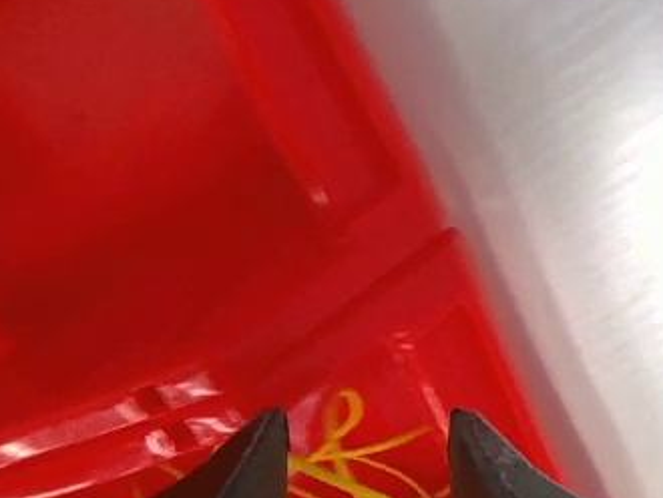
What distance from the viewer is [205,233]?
22.7 centimetres

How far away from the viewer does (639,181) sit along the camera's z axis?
0.635ft

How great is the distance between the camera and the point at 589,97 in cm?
19.0

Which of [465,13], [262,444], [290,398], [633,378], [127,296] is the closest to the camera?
[262,444]

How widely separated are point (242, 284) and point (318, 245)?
0.023 meters

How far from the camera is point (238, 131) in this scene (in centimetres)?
21.3

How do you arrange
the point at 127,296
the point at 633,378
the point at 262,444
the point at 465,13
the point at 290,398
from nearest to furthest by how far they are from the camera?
1. the point at 262,444
2. the point at 290,398
3. the point at 465,13
4. the point at 633,378
5. the point at 127,296

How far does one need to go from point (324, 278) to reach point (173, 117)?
0.259 feet

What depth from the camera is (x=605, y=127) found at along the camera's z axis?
191 mm

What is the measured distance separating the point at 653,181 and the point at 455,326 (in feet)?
0.205

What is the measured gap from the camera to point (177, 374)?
15.7 cm

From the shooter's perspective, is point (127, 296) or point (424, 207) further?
point (127, 296)

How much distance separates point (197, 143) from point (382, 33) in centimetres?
5.8

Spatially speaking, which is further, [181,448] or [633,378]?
[633,378]

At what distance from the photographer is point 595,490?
232 mm

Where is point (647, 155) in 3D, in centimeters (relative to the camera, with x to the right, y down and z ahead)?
(7.7, -2.3, 19.1)

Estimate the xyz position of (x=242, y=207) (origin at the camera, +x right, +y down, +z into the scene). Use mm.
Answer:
(-24, -11, 221)

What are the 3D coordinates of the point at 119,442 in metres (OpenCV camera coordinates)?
(-0.045, 0.042, 0.168)

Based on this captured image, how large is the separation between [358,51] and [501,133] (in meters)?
0.049

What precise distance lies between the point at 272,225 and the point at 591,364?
0.097 metres

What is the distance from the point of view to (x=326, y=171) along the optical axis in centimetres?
16.4

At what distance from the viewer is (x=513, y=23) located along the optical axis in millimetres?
190

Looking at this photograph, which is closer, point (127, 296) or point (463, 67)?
point (463, 67)
